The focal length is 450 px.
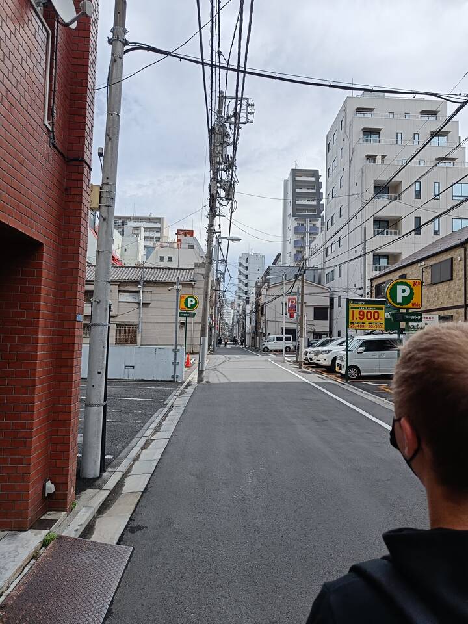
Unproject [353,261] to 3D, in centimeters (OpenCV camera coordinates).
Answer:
(1175, -493, 4406)

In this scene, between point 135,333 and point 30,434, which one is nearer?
point 30,434

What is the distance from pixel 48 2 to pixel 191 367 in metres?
21.9

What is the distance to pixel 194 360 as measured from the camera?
3116 centimetres

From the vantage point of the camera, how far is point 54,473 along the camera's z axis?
4.52m

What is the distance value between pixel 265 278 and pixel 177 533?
68.9m

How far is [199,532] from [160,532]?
0.37 meters

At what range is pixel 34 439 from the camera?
410 centimetres

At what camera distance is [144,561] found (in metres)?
3.75

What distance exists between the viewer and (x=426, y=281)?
23.6m

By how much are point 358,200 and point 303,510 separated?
138 feet

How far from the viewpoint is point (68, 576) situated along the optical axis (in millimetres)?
3418

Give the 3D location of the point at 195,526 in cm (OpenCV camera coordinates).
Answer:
(-38, 211, 444)

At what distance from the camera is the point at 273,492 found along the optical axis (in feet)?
17.7

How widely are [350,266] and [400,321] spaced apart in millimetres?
32244

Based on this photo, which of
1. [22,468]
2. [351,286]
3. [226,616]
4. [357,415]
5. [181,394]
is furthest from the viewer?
[351,286]

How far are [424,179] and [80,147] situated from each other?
44069 mm

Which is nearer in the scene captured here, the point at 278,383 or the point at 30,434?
the point at 30,434

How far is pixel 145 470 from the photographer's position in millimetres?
6293

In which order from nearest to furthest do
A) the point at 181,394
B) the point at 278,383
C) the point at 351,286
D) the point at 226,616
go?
the point at 226,616 → the point at 181,394 → the point at 278,383 → the point at 351,286

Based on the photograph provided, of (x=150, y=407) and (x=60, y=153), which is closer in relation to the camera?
(x=60, y=153)

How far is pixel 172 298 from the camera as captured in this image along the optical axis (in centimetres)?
3628

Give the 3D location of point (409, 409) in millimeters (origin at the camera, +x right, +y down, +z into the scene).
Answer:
(432, 240, 1105)
